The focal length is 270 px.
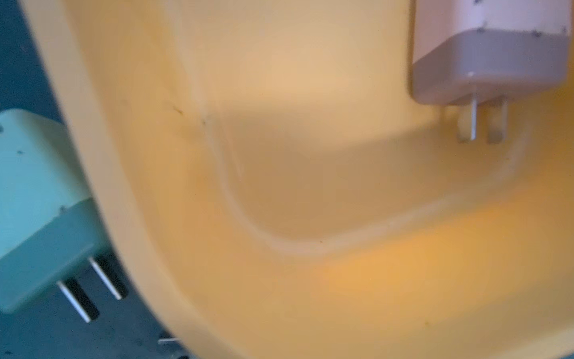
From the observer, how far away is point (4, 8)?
91 millimetres

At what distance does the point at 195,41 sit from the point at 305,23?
1.63 inches

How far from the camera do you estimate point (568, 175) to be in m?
0.105

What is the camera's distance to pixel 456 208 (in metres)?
0.118

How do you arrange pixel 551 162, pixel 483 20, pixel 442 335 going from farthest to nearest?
pixel 551 162 → pixel 483 20 → pixel 442 335

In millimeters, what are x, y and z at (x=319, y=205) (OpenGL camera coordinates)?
(13, -11, -110)

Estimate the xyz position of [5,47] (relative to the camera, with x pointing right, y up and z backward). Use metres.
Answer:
(-0.100, 0.044, -0.091)

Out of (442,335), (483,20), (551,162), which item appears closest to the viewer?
(442,335)

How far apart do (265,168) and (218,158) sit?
18 millimetres

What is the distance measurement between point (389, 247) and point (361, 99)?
0.056m

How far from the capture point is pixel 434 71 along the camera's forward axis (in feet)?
0.321

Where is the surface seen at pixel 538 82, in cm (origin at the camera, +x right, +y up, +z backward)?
(7.8, 2.8, -9.3)

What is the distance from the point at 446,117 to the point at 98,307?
158 millimetres

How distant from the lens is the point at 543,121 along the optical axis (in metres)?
0.115

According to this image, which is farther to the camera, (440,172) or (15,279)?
(440,172)

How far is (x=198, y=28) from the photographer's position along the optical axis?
0.326ft

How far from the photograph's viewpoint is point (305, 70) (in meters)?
0.107

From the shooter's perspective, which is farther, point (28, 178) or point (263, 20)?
point (263, 20)

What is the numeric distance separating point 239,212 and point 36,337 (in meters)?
0.094

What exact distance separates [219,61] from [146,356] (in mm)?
114

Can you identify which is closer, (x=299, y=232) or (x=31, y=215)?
(x=31, y=215)

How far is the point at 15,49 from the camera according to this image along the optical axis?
91 mm

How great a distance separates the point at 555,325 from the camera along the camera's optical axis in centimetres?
6.4
